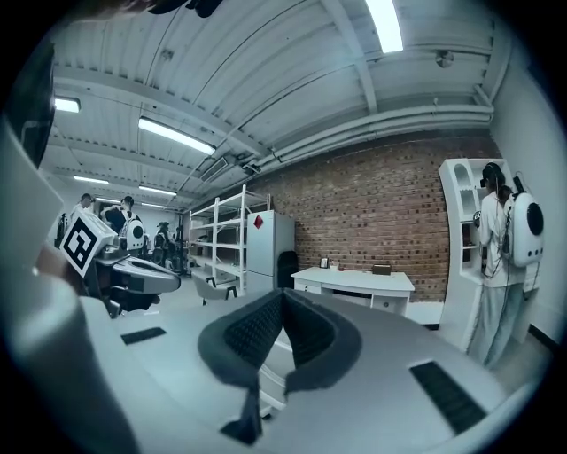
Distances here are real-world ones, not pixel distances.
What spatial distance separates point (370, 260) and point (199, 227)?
143.16 inches

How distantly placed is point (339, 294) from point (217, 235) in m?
3.376

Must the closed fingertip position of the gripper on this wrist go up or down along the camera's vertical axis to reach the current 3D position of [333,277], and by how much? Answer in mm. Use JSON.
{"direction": "down", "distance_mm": 513}

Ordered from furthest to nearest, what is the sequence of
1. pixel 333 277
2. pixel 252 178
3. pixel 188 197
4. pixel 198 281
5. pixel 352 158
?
pixel 188 197
pixel 252 178
pixel 352 158
pixel 333 277
pixel 198 281

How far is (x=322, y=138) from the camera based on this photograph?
5.456ft

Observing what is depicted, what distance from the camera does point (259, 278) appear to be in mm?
1721

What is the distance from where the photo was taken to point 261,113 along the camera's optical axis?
5.176 feet

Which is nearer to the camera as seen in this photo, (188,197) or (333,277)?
(333,277)

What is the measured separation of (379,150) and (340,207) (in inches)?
38.42

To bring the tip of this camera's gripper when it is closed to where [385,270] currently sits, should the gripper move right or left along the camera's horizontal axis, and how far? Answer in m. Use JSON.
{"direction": "right", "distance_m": 1.116}

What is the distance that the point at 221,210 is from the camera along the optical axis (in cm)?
312.1

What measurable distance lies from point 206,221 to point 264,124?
3.793 m

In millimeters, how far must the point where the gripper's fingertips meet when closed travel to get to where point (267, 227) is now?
1607

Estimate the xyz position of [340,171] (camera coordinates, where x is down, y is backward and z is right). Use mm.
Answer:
(-781, -1773, 840)

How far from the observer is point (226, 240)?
10.808 ft

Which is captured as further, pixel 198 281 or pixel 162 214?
pixel 162 214

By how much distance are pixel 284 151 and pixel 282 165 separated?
56.5cm

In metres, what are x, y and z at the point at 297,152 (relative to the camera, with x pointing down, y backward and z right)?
(-1.140, -1.943, 0.228)

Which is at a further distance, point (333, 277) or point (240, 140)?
point (240, 140)

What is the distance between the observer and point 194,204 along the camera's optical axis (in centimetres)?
496.4

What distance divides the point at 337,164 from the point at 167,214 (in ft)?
22.335

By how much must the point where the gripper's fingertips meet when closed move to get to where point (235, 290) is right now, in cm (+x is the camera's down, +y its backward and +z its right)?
(64.6, -120.4, -50.4)

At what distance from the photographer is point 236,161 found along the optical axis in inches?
98.75

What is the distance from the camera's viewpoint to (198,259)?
3164 millimetres

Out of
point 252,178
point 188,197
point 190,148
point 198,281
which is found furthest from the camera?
point 188,197

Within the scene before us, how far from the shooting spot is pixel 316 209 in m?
1.963

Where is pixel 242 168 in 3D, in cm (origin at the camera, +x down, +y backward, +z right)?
(-113.9, -251.4, -81.4)
